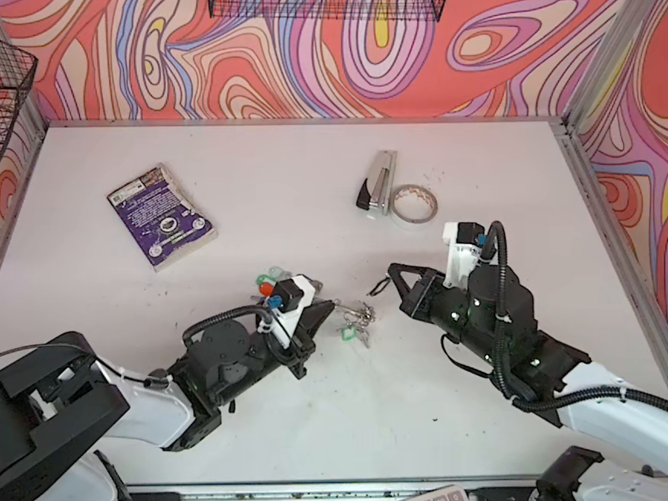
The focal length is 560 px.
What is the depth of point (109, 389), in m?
0.477
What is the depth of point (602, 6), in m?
1.081
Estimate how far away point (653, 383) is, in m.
0.889
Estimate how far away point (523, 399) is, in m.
0.606
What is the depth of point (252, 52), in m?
1.158
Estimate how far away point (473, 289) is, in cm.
63.5
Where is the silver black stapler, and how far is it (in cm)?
(374, 195), 108.3 cm
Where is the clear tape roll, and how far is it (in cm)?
(414, 206), 109.2 cm
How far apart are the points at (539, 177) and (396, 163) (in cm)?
29.7
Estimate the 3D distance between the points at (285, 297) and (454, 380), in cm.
37.4
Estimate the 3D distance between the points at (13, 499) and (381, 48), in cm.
98.1
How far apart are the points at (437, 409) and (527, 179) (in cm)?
53.5
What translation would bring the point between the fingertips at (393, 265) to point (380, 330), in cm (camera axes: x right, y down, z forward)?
-0.1, 12.4, 10.2
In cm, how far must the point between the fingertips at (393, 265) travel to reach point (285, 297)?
21.7
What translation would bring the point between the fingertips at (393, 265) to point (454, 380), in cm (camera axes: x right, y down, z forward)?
10.7, 18.9, 5.1
